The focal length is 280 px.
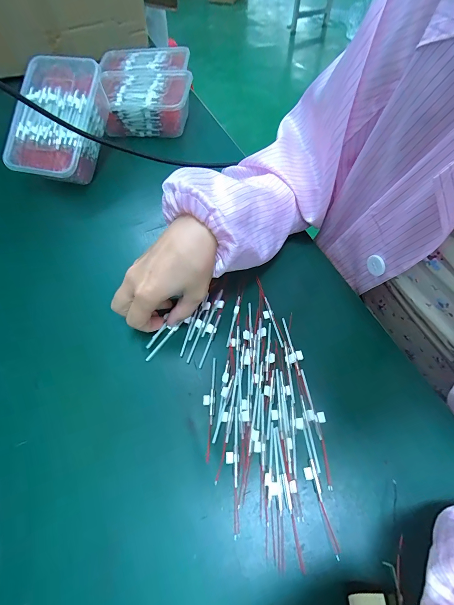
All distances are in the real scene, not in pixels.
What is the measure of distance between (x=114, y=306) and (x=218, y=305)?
0.107 m

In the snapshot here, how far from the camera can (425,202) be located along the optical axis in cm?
19.6

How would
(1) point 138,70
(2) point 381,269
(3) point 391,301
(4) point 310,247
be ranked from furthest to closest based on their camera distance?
(1) point 138,70, (4) point 310,247, (3) point 391,301, (2) point 381,269

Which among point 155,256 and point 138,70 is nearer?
point 155,256

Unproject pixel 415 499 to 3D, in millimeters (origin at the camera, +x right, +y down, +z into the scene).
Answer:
(149, 155, 219)

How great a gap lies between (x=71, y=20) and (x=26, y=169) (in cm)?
45.3

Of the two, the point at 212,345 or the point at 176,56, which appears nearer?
the point at 212,345

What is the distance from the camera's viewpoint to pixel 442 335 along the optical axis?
0.231m

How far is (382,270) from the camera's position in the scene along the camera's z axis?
0.833 feet

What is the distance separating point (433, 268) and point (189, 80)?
0.490 m

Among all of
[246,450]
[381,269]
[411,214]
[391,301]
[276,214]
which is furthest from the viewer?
[391,301]

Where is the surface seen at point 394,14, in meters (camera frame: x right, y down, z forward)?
(0.112, -0.193, 0.186)

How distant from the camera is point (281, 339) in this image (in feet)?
0.926

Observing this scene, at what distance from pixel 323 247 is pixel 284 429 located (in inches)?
8.53

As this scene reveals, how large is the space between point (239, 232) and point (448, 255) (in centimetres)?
16.4

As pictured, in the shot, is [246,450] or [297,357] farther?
[297,357]

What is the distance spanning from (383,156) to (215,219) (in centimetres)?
14.5

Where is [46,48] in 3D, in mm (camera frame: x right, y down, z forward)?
(-425, -596, 651)

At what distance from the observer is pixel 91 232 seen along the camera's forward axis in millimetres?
493

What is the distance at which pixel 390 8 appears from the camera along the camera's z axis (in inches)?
7.40

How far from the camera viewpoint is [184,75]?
473 millimetres

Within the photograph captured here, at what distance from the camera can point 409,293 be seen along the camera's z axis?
245 millimetres

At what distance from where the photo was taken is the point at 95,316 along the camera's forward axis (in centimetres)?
51.8
